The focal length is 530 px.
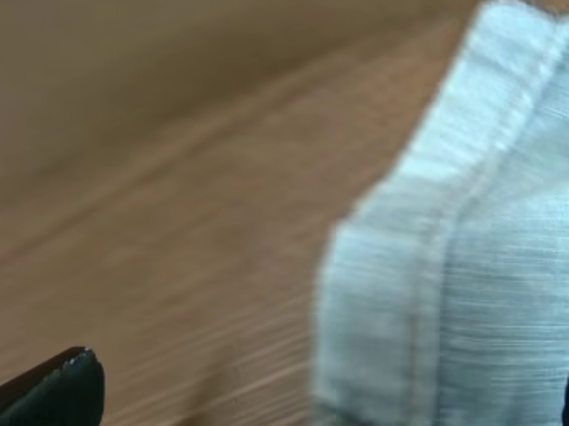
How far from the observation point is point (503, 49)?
0.642ft

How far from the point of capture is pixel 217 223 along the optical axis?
204mm

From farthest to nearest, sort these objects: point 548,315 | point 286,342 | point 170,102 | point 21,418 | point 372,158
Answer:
point 170,102, point 372,158, point 286,342, point 548,315, point 21,418

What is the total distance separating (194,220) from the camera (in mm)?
208

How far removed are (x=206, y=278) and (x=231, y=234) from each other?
0.060ft

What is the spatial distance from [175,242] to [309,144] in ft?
0.210

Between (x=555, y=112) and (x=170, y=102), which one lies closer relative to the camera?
(x=555, y=112)

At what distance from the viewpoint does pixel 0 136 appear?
20.6 cm

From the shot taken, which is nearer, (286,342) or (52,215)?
(286,342)

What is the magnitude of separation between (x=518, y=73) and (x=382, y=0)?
59 mm

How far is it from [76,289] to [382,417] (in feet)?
0.406

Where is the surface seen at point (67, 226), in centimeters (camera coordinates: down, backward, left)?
(0.5, -22.4, 8.8)

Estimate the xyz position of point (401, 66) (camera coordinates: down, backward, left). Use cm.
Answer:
(-6.1, -21.1, -4.9)

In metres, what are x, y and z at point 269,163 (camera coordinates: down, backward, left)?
(-0.020, -0.209, 0.005)

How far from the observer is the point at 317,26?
0.200 meters

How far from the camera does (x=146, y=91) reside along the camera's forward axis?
20.9cm

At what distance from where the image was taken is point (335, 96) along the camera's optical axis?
0.214m

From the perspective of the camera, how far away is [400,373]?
162mm

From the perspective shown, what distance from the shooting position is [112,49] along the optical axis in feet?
0.599

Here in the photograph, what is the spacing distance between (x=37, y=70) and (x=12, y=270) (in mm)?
85

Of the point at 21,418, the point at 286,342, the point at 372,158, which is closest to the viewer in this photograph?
the point at 21,418

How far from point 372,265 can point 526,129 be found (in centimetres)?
7.5

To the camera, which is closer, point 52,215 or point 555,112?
point 555,112
